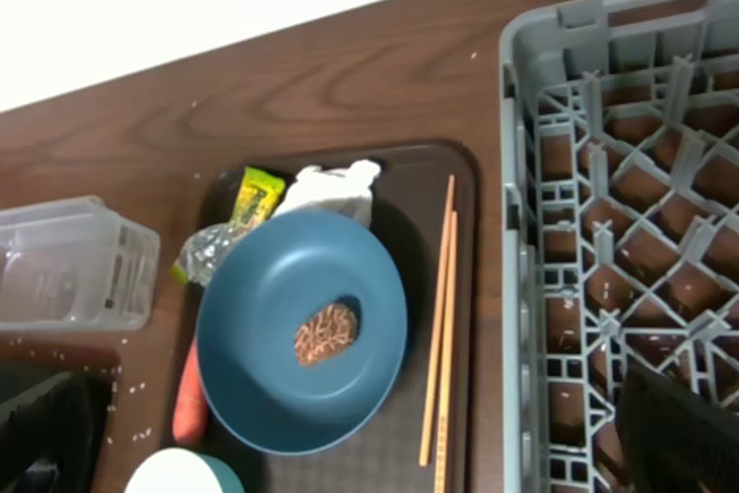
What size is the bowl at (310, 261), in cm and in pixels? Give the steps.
Real size ≈ 20.1 cm
Edges: (301, 212), (301, 454)
Size in pixels = 454 - 212 = 242 px
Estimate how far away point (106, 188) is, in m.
0.668
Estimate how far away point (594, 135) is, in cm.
40.5
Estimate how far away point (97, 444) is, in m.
0.540
